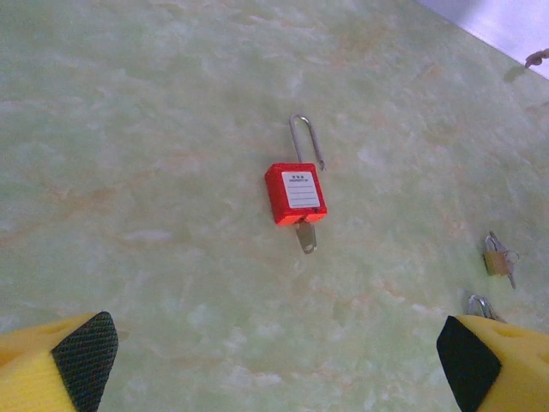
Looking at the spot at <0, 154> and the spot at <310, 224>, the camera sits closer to the spot at <0, 154>.
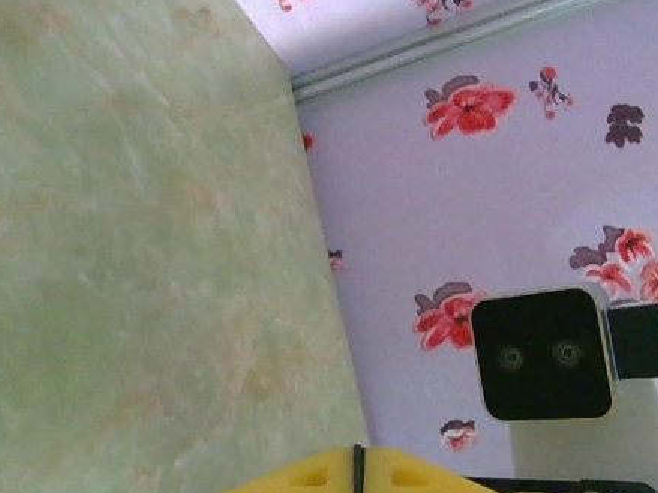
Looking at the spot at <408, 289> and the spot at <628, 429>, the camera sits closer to the spot at <628, 429>.
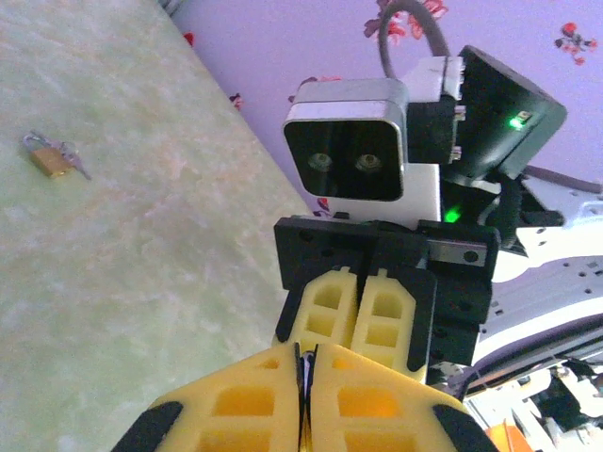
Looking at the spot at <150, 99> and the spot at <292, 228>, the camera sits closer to the spot at <292, 228>.
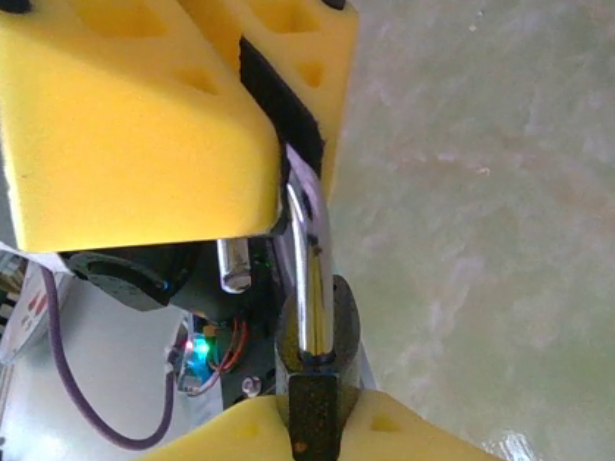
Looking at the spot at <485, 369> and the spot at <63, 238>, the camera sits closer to the spot at <63, 238>.
